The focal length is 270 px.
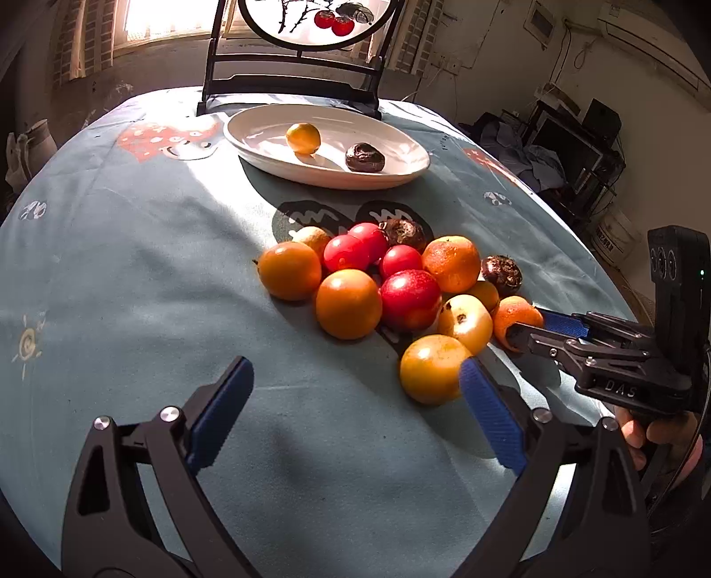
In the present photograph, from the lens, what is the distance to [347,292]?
0.454ft

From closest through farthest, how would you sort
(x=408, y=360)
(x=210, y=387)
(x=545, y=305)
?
(x=210, y=387), (x=408, y=360), (x=545, y=305)

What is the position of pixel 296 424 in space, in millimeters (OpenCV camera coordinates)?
(-29, 69, 117)

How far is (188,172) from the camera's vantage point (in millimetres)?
223

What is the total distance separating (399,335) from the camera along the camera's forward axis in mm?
167

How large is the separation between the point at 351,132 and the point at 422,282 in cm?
32.9

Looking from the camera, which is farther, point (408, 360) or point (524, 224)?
point (524, 224)

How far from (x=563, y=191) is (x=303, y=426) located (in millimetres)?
1295

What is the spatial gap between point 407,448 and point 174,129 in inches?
17.39

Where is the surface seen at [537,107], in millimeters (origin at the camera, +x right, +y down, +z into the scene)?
(1084, -1041, 1102)

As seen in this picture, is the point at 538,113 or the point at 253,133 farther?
the point at 538,113

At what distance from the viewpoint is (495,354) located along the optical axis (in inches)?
6.96

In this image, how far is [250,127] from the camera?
298 mm

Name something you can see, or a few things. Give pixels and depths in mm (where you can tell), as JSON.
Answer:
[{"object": "blue-grey patterned cloth", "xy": [133, 289], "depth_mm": 133}, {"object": "round painted screen", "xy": [289, 89], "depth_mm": 432}, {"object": "small yellow-orange fruit", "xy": [303, 138], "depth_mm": 266}, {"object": "dark fruit", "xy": [365, 157], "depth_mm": 269}, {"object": "white oval plate", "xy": [400, 171]}]

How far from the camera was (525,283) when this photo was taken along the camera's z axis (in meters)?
0.243

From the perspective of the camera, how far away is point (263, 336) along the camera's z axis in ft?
0.473

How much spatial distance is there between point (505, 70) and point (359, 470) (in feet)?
5.848

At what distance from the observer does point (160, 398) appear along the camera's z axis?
0.334ft
